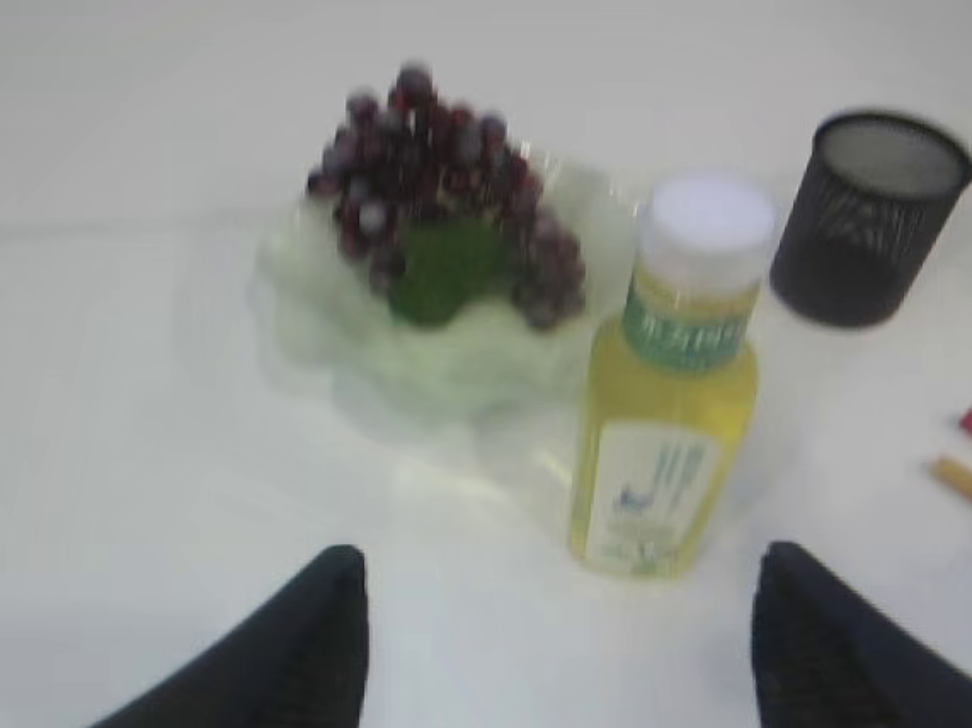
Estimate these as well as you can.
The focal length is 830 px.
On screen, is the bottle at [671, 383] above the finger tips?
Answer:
yes
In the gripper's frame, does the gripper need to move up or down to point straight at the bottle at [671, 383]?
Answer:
down
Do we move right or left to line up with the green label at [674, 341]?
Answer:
right
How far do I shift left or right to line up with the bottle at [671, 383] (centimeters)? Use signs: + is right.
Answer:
3.8
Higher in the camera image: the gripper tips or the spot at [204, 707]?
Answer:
the gripper tips
